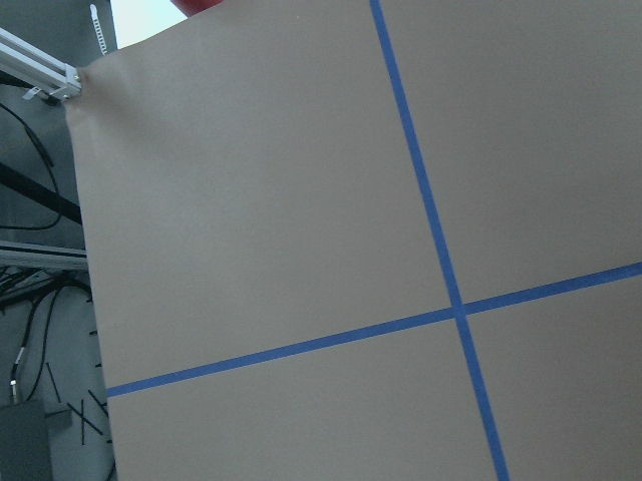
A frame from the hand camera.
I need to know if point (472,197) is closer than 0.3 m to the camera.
Nope.
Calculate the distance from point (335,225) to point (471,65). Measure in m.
Around 0.202 m.
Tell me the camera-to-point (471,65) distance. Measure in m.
Around 0.451 m.
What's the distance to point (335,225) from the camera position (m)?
Around 0.480 m.
